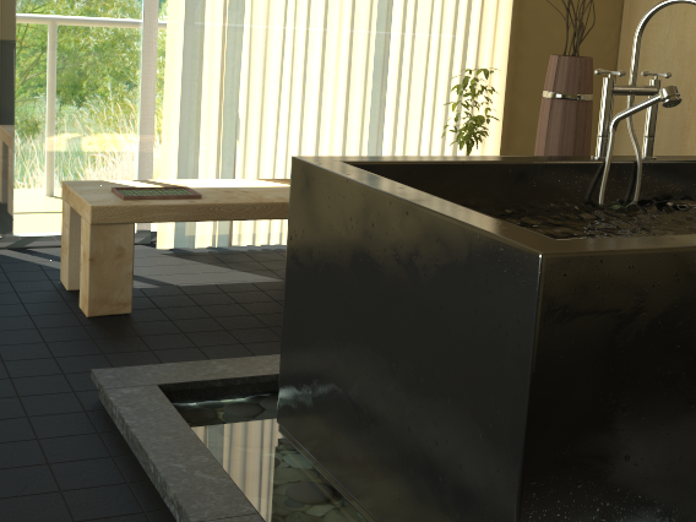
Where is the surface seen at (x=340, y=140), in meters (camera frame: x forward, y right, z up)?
(5.08, -0.04, 0.57)

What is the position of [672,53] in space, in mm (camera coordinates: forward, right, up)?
(5329, 1586, 1018)

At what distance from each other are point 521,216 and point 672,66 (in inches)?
117

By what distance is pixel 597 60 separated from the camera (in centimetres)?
564

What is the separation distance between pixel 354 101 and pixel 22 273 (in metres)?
1.71

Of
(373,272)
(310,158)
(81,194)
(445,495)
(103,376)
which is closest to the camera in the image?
(445,495)

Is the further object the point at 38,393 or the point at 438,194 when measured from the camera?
the point at 38,393

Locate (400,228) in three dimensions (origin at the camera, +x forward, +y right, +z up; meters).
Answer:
(2.21, 0.11, 0.07)

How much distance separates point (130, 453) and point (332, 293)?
0.68 meters

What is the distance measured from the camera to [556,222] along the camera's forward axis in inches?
106

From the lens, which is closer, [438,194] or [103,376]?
[438,194]

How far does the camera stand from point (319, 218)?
2.57 meters

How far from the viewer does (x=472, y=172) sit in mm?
2839

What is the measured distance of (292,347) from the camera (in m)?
2.75

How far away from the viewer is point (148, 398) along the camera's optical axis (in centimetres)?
287

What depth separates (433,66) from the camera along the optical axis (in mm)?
5198

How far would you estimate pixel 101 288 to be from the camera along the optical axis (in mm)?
3799

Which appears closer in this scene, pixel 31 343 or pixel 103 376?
pixel 103 376

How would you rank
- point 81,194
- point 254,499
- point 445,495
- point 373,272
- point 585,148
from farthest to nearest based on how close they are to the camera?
point 585,148, point 81,194, point 254,499, point 373,272, point 445,495

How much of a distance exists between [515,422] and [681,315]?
1.17 ft

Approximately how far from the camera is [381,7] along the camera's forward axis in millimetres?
5013

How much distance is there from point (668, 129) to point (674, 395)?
3.66 m

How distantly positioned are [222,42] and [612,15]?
84.5 inches
